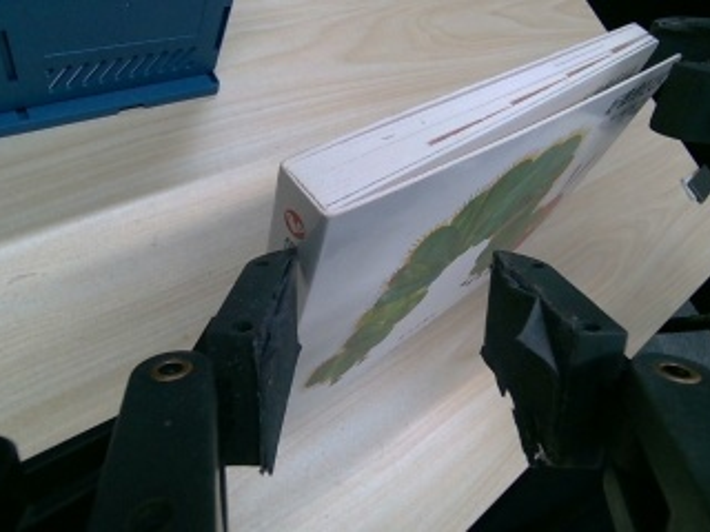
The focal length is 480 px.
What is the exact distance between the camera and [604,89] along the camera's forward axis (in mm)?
173

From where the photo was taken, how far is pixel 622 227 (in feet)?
1.121

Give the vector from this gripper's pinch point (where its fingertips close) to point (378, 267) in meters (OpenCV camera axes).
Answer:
(-0.003, -0.007, 0.008)

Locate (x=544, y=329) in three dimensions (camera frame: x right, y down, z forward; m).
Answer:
(0.030, 0.010, 0.076)

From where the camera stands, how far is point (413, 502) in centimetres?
20.6

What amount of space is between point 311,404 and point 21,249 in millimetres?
125

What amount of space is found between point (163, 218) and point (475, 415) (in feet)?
0.562

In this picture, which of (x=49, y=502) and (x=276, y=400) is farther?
(x=276, y=400)

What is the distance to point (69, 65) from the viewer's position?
0.181m

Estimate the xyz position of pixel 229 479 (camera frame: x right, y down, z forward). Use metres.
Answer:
(-0.047, 0.080, 0.178)

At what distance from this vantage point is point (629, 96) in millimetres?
178

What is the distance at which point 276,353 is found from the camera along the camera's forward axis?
0.083m

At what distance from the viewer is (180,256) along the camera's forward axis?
0.200 m

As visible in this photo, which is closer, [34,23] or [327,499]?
[34,23]

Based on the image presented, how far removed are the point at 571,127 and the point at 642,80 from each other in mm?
43

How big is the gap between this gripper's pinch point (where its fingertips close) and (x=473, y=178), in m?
0.035

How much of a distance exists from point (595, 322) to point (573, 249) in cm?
26.3

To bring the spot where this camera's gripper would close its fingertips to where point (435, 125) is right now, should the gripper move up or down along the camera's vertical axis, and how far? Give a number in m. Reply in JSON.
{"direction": "up", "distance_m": 0.037}

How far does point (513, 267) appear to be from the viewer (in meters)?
0.087

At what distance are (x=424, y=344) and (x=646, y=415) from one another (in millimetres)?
177

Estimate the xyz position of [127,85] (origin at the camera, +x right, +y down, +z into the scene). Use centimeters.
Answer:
(-9.9, -7.8, 20.8)

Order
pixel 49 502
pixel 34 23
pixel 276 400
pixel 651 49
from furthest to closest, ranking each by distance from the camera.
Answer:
pixel 651 49 > pixel 34 23 > pixel 276 400 > pixel 49 502

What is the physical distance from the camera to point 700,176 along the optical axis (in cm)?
41.1

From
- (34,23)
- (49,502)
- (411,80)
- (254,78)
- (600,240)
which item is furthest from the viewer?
(600,240)

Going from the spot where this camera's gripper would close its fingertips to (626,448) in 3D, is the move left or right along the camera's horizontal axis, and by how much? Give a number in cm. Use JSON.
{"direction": "right", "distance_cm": 3.0}

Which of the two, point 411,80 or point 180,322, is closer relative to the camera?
point 180,322

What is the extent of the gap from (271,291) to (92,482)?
3.8 cm
